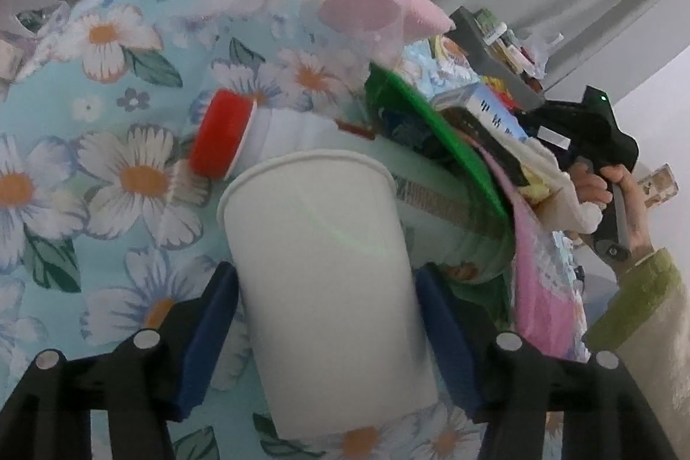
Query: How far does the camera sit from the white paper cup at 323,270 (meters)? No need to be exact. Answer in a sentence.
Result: From the viewpoint of this photo, the white paper cup at 323,270 is 0.10 m away.
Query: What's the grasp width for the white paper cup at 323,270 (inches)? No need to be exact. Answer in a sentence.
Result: Edge to edge, the white paper cup at 323,270 spans 2 in.
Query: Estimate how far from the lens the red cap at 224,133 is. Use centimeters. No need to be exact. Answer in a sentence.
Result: The red cap at 224,133 has a depth from the camera of 14 cm.
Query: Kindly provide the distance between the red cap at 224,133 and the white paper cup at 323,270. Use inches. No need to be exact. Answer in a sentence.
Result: A straight line from the red cap at 224,133 to the white paper cup at 323,270 would be 3 in long.
